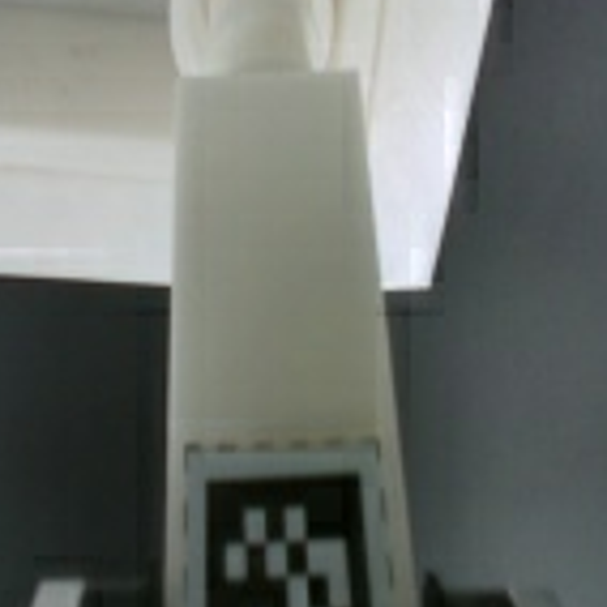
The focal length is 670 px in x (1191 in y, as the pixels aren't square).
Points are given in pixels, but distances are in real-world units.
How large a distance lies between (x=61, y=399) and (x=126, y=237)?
3.64 inches

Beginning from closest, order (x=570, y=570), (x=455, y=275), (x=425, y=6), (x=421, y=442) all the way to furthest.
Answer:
(x=425, y=6), (x=455, y=275), (x=421, y=442), (x=570, y=570)

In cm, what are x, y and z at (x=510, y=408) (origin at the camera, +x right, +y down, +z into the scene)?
(7.3, 2.1, 24.7)

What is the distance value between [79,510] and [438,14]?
195mm

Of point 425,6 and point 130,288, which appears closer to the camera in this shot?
point 425,6

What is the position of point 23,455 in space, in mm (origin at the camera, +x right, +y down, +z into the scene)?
(-107, 33, 252)

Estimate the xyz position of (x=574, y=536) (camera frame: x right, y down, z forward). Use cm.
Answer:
(10.9, 5.3, 28.7)

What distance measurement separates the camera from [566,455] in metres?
0.26

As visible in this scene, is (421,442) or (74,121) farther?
(421,442)

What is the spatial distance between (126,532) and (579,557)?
0.19m

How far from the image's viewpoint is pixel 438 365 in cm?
23.5

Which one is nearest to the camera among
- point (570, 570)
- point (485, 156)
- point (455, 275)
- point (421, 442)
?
point (485, 156)

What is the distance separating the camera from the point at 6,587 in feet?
0.97

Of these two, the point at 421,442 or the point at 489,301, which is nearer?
the point at 489,301

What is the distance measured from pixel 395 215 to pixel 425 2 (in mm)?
34

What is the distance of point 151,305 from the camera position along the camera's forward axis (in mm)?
218

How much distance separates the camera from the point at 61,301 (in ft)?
0.70

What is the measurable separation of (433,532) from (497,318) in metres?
0.08

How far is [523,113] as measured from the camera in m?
0.19

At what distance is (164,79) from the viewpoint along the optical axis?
0.513ft

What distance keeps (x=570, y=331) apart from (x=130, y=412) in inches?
5.97

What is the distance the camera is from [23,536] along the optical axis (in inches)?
10.95

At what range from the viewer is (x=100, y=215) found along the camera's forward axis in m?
0.16
